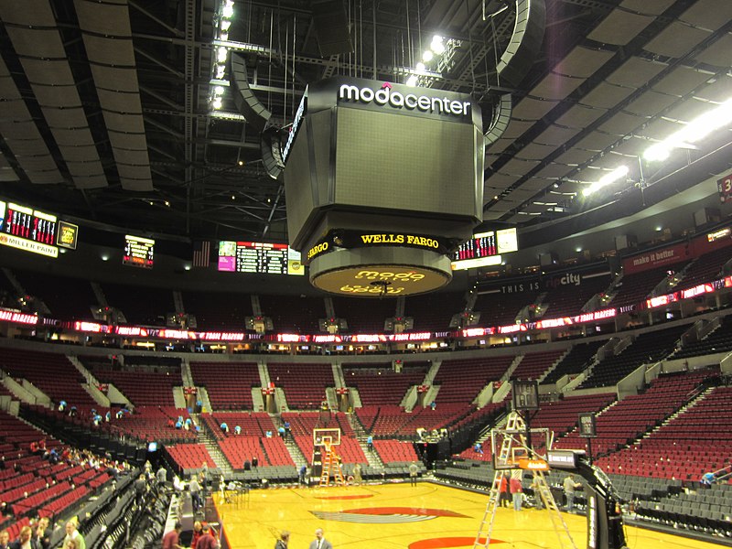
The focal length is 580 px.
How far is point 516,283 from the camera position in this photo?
1726 inches

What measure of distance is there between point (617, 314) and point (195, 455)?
82.5 ft

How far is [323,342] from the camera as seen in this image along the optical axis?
42750mm

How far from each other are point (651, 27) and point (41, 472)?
22107 millimetres

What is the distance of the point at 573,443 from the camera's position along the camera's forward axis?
2717cm

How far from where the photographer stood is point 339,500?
2319cm

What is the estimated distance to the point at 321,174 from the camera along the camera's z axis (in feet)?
34.6

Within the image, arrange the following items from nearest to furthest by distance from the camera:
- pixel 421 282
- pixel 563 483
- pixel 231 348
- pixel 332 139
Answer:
pixel 332 139, pixel 421 282, pixel 563 483, pixel 231 348

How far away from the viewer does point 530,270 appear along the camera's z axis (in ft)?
140

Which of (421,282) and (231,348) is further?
(231,348)

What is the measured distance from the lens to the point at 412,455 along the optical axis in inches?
1286

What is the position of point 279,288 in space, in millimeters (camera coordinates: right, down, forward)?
(-6963, 1142, 46594)

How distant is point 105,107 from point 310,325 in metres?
27.5

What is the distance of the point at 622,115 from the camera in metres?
20.2

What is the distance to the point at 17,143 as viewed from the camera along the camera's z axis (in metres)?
21.5

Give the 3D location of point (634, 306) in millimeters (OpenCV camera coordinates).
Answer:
(15722, 1902, 33875)

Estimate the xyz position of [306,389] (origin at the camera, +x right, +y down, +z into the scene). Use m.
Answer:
(-4.17, 8.11, 40.84)

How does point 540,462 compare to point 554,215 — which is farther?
point 554,215

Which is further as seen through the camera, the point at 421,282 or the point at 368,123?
the point at 421,282

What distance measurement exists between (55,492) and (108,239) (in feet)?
87.3

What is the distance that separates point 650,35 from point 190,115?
15.2 meters

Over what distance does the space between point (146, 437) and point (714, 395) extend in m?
26.7

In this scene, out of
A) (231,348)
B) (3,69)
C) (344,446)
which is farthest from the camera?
(231,348)
